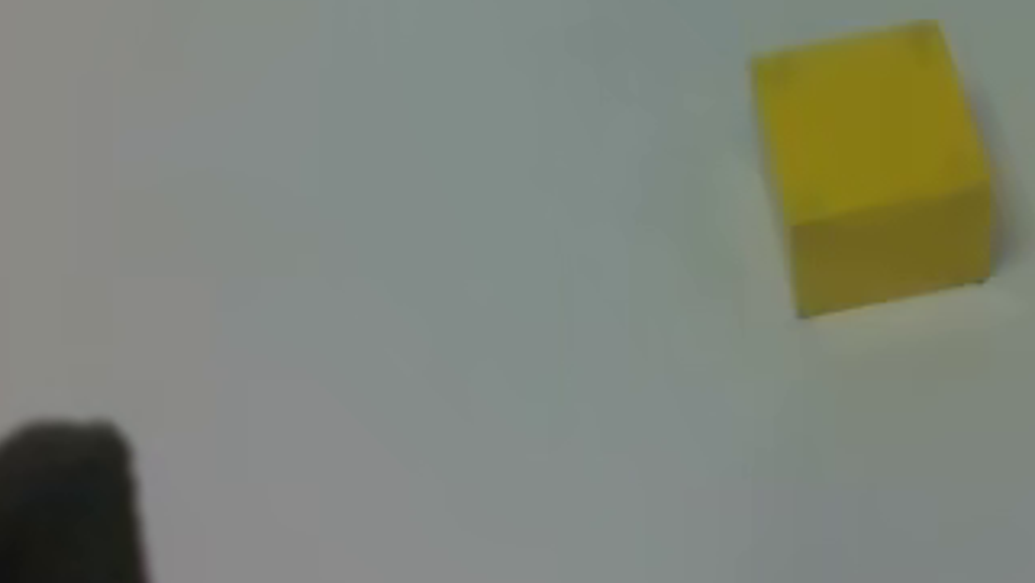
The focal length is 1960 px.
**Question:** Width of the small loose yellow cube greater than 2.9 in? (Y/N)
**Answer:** N.

